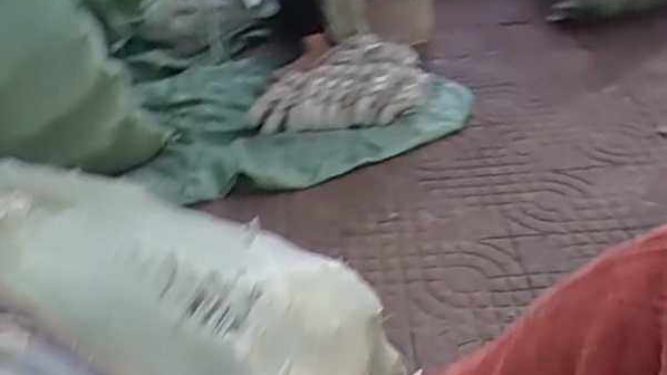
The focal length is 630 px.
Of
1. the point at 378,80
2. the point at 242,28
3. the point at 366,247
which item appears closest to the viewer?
the point at 366,247

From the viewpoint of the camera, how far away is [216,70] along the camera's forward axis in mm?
1856

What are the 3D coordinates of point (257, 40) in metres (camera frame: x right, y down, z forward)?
(-0.262, -0.504, 2.186)

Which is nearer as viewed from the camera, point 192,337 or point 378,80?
point 192,337

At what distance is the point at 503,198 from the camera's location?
1485 millimetres

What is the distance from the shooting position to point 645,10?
191.7 centimetres

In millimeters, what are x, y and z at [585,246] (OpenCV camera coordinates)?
(523, 122, 1312)

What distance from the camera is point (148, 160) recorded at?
5.198ft

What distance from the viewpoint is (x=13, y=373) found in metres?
0.531

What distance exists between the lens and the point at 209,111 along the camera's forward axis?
1.728 meters

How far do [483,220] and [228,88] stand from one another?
851mm

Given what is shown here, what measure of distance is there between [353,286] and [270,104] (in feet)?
2.867

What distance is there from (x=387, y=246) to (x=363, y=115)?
0.451 metres

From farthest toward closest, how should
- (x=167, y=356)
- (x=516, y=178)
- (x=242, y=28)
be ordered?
(x=242, y=28), (x=516, y=178), (x=167, y=356)

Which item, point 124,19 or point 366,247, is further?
point 124,19

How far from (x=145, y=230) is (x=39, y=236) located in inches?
5.58

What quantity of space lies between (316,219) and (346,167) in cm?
25.3

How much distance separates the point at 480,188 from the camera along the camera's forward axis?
1.532m

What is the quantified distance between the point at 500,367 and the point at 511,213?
123.1 cm

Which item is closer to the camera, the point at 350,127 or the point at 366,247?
the point at 366,247

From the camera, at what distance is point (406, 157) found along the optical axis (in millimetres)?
1642

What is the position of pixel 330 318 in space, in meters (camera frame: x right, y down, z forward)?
(-0.003, 0.165, 0.797)

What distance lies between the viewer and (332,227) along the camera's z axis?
4.644 ft
